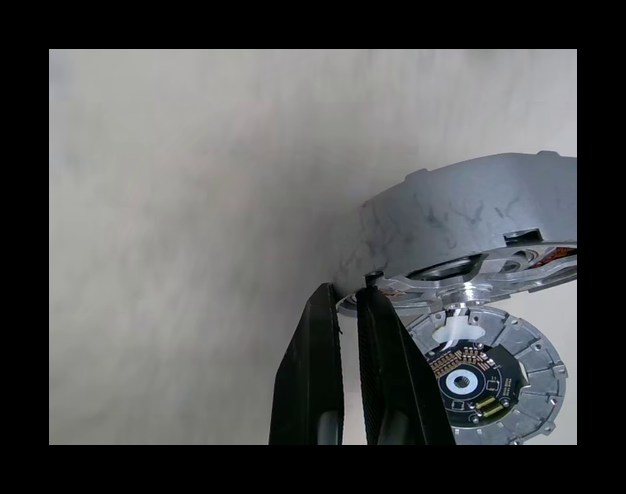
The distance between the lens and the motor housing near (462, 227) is 6.6 centimetres.
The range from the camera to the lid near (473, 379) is 13.3 centimetres.
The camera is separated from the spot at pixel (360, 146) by 16.3 centimetres.
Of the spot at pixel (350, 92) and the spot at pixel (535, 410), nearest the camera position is the spot at pixel (535, 410).
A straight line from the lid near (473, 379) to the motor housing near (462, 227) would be 9.7 centimetres long.
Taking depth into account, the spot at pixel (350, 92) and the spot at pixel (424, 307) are 10.5 centimetres apart.
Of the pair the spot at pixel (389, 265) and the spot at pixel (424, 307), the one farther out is the spot at pixel (424, 307).
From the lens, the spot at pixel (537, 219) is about 6.5 centimetres away.
